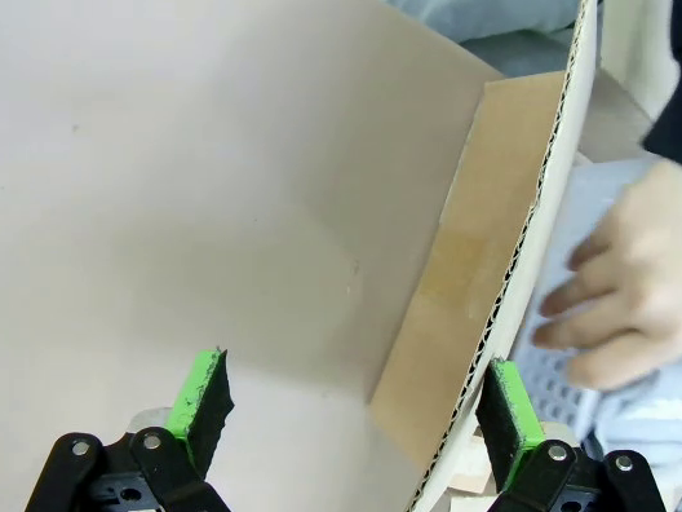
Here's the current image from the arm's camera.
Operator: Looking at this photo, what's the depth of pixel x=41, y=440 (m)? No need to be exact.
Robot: 0.25
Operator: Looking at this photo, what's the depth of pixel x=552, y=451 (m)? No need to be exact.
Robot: 0.09
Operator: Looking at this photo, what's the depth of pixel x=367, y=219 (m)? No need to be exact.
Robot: 0.30
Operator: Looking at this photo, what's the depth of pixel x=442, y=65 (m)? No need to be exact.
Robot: 0.30
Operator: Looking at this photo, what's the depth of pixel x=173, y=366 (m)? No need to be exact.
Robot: 0.27
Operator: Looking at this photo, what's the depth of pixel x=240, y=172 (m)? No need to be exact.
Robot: 0.27
